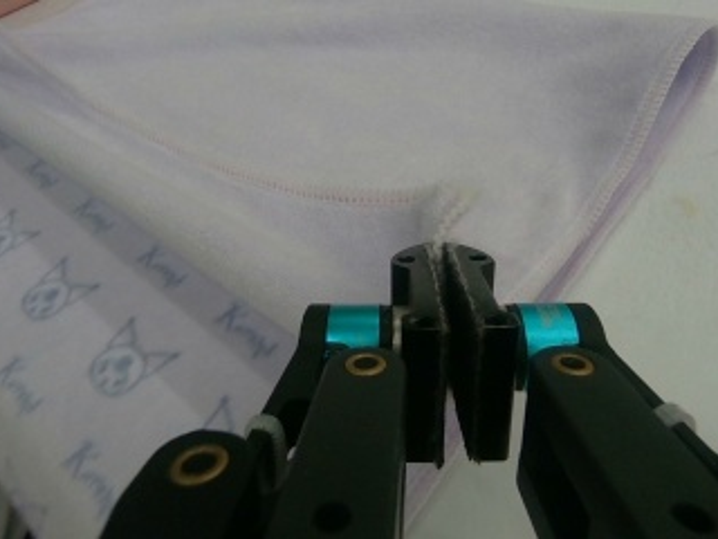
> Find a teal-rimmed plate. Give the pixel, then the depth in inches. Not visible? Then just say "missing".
missing
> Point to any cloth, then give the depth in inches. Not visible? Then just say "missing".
(362, 135), 8.4 in
